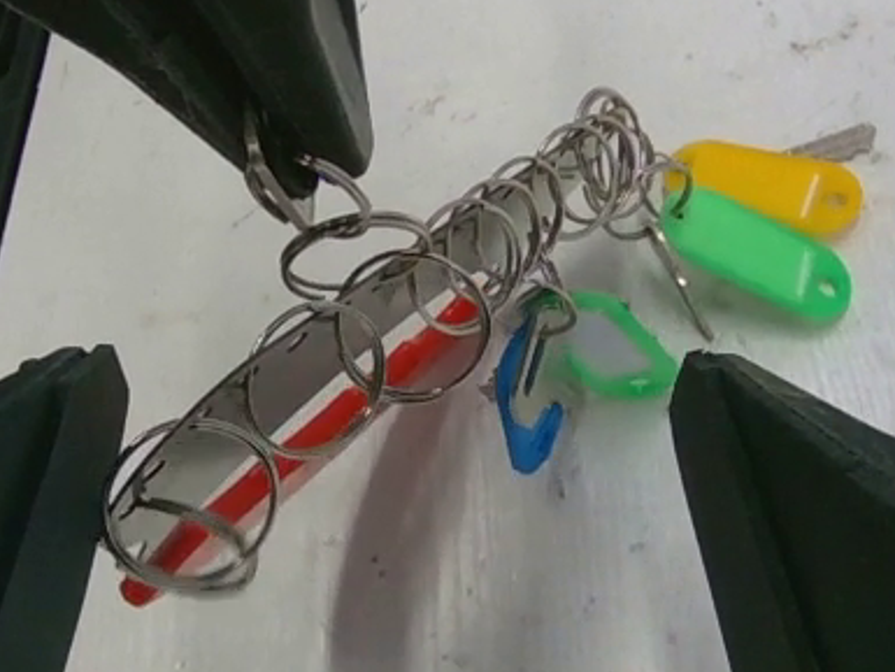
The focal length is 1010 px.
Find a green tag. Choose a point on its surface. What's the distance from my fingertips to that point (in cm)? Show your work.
Where the fingertips would meet: at (395, 378), depth: about 14.9 cm
Green tag: at (733, 242), depth: about 23.3 cm
Forward = object depth - fingertip depth = 23.3 - 14.9 = 8.4 cm
Right of the fingertips: about 7.6 cm
Down from the fingertips: about -2.1 cm
Distance = sqrt(forward^2 + right^2 + down^2) = sqrt(8.4^2 + 7.6^2 + (-2.1)^2) = 11.5 cm
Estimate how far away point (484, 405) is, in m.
0.249
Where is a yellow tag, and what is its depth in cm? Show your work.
Position in the image: (796, 187)
Opposite edges: (691, 171), (861, 207)
Apparent size = sqrt((861 - 691)^2 + (207 - 171)^2) = 174 px
Physical size: about 4.1 cm
Distance from the camera = focal length * physical size / apparent size = 1010 * 4.1 / 174 = 23.8 cm
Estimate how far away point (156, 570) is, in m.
0.131
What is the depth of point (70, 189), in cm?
32.8
